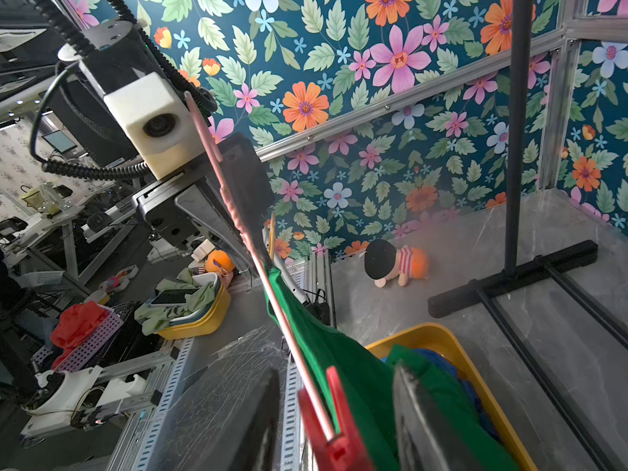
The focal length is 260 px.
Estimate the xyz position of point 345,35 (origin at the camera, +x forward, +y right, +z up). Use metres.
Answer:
(0.595, 0.074, 0.430)

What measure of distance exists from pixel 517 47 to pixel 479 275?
496 millimetres

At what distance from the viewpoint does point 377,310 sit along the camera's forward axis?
708 millimetres

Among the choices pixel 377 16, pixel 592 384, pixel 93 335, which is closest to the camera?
pixel 592 384

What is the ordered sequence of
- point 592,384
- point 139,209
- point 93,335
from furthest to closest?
point 93,335 → point 592,384 → point 139,209

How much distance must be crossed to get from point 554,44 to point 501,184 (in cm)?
36.0

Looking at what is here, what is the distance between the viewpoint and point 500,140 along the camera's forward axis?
0.737 m

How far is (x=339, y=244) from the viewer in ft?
3.135

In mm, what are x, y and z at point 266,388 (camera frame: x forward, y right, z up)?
(88, -15, -46)

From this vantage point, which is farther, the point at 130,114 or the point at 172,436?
the point at 172,436

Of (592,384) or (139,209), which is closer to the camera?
(139,209)

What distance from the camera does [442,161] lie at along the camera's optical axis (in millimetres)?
778

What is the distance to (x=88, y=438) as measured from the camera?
81.3cm

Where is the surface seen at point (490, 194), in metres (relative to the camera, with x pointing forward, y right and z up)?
(0.841, 0.585, 0.125)

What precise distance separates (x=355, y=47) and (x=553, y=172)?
0.673 metres

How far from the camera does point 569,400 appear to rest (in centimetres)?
43.2

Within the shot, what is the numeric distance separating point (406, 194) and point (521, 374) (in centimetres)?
52.4

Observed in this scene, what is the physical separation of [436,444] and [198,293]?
856 millimetres

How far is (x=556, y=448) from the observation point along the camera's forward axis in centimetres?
40.0

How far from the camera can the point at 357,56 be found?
61.8cm

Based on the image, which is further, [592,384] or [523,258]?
[523,258]

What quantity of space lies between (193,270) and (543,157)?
1191 millimetres

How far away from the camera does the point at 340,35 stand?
59.5cm
